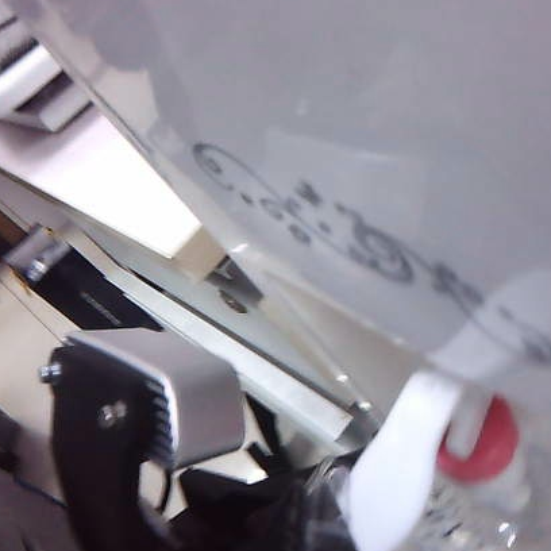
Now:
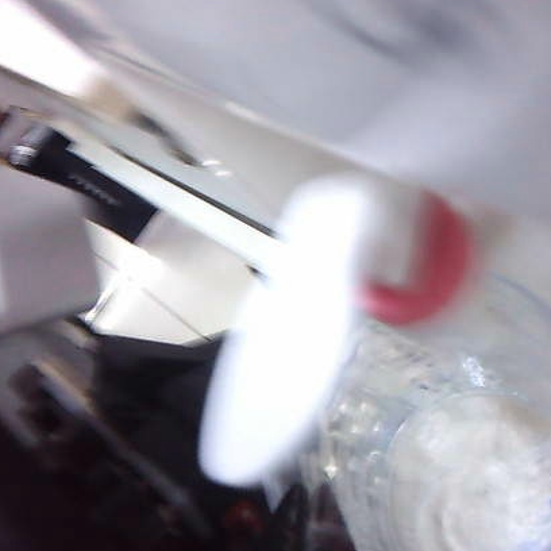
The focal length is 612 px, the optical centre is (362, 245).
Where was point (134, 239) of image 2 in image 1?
hidden
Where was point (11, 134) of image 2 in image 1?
[31, 250]
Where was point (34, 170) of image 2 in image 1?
[43, 287]
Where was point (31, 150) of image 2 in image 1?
[43, 266]
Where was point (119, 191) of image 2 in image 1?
[124, 312]
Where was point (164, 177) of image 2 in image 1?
[194, 312]
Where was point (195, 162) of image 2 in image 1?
[248, 312]
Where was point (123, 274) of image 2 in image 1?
hidden
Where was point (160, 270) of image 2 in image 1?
hidden
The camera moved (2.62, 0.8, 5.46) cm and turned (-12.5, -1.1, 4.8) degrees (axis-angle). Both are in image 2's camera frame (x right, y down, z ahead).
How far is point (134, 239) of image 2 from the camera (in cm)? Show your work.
Same point in image 1: hidden, so can't triangulate
Depth ≈ 151.3 cm
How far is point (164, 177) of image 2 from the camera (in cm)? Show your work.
Same point in image 1: (194, 312)
Lens distortion: small
Corrected for the turn = (194, 312) rotated by (12.5, 1.1, -4.8) degrees = (208, 191)
Parallax in x = 208 - 164 = 44 px
Pixels from centre = 208 - 362 = -154 px
Depth = (focal length × move right - pixels from centre × move ahead) / parallax = (612 × 2.62 - (-154) × 5.46) / 44 = (1603.44 - (-840.84)) / 44 = 2444.28 / 44 = 55.6 cm
